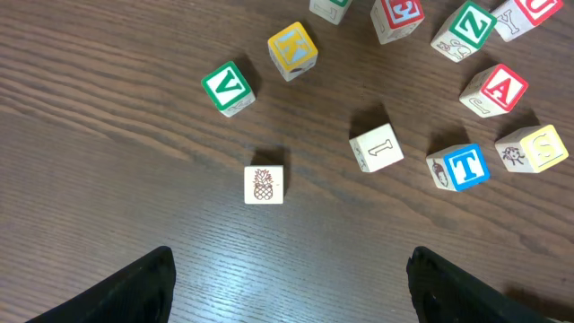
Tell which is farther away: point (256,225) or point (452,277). point (256,225)
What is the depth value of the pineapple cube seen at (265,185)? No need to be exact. 23 centimetres
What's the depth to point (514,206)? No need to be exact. 26 centimetres
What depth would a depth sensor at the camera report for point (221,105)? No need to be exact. 23 centimetres
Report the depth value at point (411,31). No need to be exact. 25 centimetres
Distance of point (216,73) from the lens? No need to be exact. 23 centimetres
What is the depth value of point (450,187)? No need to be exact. 23 centimetres
